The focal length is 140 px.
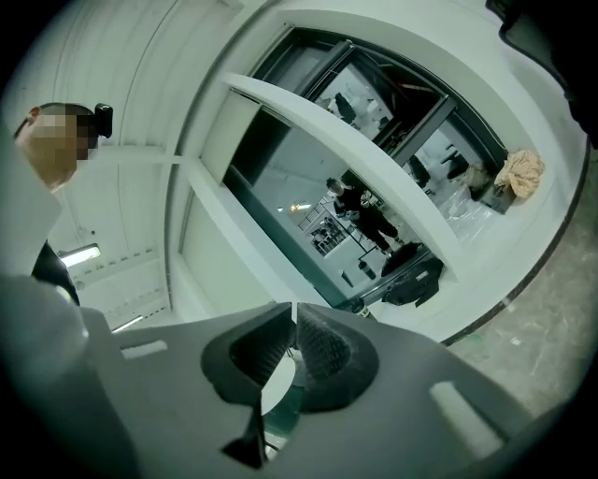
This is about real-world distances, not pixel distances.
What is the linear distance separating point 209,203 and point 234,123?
667 mm

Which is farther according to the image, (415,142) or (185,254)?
(185,254)

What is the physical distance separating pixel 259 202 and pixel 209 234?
67.4 centimetres

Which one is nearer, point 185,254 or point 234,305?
point 234,305

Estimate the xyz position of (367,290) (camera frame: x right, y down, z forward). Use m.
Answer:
(0.533, 0.421, 0.977)

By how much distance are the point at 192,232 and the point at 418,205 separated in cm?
217.4

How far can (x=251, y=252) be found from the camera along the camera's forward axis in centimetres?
91.5

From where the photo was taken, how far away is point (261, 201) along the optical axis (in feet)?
4.32

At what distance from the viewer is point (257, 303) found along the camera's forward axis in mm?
1304

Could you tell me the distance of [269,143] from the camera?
3.989 ft

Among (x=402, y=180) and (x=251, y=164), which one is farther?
(x=251, y=164)

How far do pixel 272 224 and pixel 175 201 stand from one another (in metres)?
1.26

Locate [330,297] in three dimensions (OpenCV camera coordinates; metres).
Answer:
(0.296, 0.576, 1.220)

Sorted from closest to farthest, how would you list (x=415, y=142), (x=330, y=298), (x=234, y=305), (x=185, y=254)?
(x=415, y=142) → (x=330, y=298) → (x=234, y=305) → (x=185, y=254)

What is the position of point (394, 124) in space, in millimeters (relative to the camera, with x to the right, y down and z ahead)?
(954, -1096, 1010)

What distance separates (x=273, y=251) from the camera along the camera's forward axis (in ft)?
3.20

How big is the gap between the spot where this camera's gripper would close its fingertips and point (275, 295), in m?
0.89

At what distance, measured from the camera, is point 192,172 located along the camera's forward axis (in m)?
1.07

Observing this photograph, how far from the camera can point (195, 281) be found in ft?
6.20

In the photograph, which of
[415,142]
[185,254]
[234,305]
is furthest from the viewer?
[185,254]

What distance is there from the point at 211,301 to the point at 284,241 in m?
1.64

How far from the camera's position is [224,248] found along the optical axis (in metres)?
1.32

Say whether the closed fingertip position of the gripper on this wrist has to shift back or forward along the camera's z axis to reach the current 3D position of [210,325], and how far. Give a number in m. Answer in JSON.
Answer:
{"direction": "back", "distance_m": 0.045}

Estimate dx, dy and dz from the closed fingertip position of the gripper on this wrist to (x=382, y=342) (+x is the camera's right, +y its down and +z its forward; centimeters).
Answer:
(4.7, -0.3, -5.6)

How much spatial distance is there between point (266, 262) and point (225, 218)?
1.498 ft

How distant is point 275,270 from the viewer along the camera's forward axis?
2.865ft

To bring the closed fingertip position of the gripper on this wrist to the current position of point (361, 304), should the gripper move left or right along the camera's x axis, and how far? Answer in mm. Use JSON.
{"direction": "right", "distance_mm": 351}
